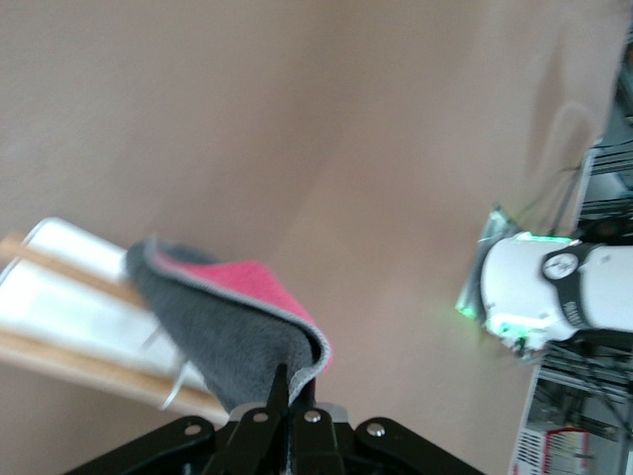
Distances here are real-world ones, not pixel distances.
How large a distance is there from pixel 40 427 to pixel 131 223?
178 mm

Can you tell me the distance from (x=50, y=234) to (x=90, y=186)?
0.164 feet

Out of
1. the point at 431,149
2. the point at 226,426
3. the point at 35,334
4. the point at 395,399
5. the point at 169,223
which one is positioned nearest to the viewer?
the point at 226,426

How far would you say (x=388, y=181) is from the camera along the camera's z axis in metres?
0.51

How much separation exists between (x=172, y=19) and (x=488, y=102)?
0.51 meters

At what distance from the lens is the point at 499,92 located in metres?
0.66

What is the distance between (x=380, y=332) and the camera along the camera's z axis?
498 mm

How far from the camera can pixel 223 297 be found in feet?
0.67

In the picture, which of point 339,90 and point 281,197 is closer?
point 281,197

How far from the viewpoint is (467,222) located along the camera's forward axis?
602mm

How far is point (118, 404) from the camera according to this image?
0.33m

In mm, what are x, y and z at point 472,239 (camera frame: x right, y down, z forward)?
(243, -3, 609)

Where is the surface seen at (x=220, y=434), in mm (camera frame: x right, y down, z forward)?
(-29, 57, 113)

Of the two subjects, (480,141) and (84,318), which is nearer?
(84,318)

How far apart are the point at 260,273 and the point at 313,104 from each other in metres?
0.29

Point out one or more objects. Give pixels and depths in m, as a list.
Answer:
- towel (231, 321): 0.193 m
- rack (68, 313): 0.315 m

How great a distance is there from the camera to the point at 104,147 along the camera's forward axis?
33.5 centimetres

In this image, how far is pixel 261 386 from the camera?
0.17 m
